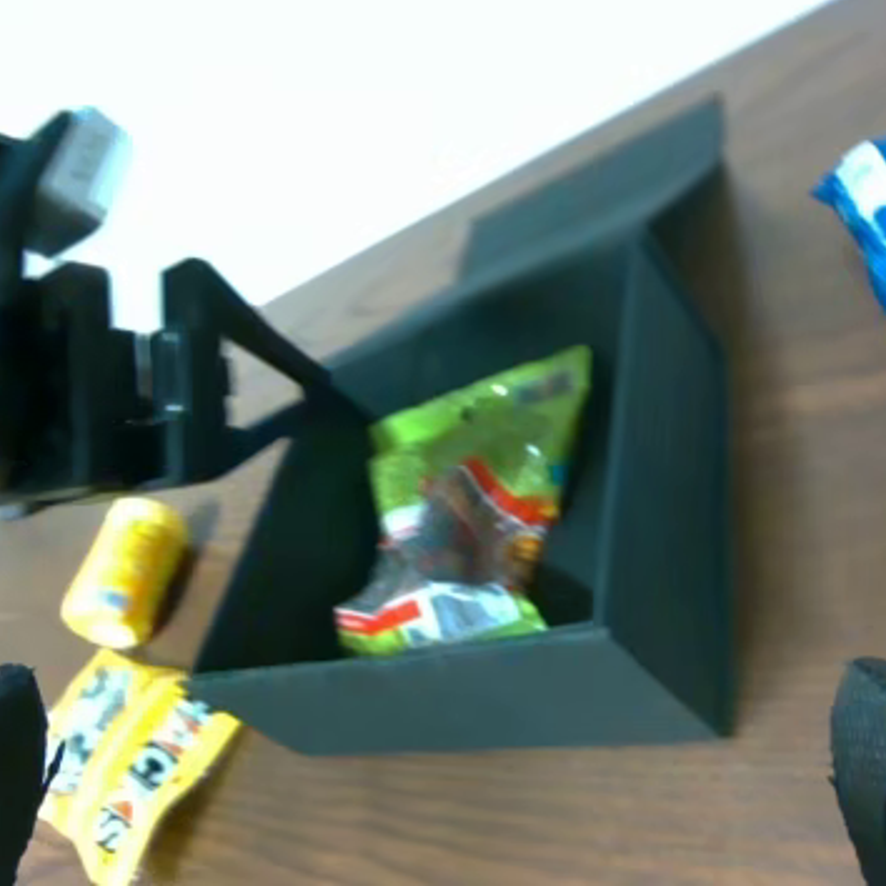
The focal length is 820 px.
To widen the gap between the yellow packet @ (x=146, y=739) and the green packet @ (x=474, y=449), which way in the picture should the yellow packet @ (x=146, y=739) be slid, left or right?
left
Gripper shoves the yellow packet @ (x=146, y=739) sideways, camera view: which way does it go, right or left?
left
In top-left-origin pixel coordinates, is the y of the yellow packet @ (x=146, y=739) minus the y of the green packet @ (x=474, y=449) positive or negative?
positive
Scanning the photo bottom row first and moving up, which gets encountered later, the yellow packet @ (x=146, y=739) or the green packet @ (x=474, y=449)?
the green packet
